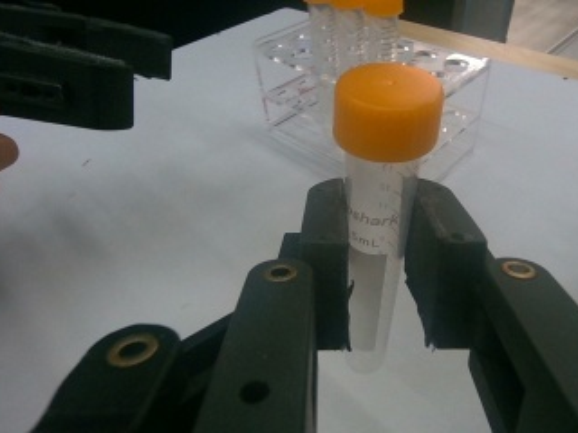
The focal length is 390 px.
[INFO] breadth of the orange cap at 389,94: 18 millimetres
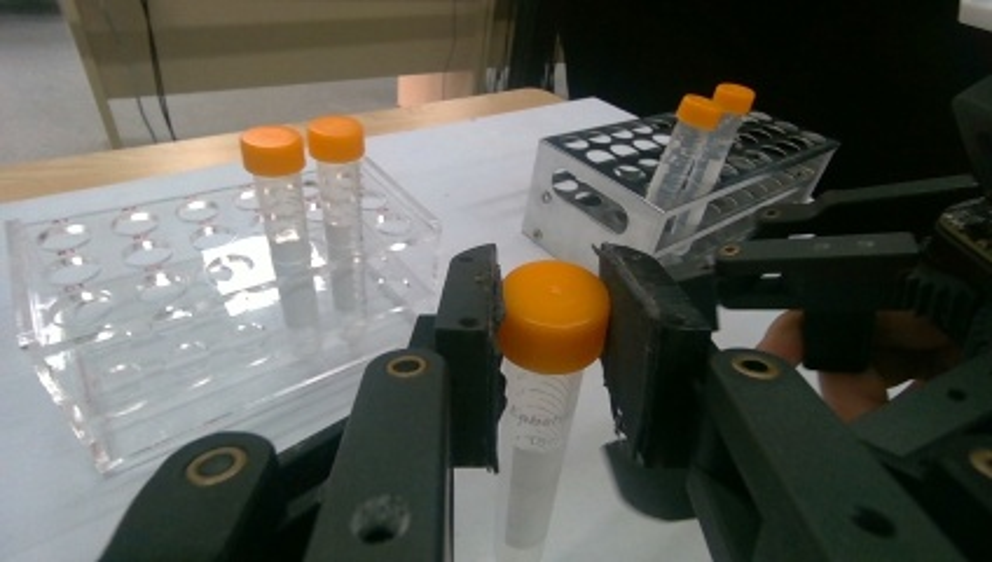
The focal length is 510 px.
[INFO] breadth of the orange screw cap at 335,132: 20 millimetres
